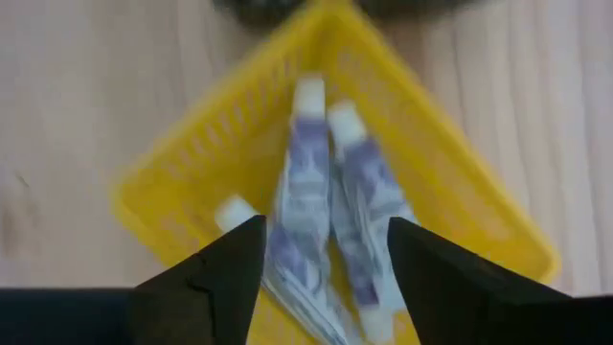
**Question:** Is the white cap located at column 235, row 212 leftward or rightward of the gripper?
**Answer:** left

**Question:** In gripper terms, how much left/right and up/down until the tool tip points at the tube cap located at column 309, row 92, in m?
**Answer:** left by 0.008 metres, up by 0.041 metres

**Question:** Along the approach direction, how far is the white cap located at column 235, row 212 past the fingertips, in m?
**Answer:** 0.024 metres

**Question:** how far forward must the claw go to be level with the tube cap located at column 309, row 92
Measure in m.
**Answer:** 0.046 metres

